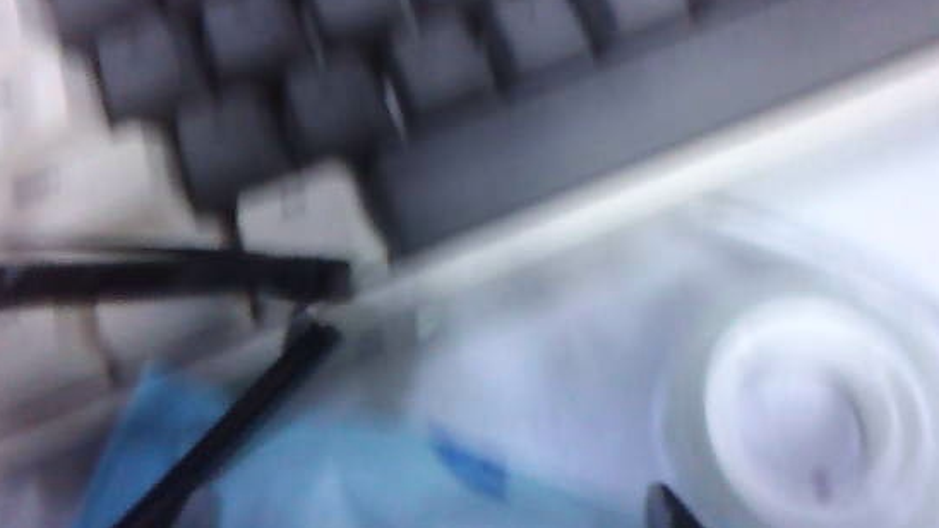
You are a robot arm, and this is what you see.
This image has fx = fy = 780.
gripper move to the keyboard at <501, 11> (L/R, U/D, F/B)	right by 0.009 metres; up by 0.040 metres; forward by 0.068 metres
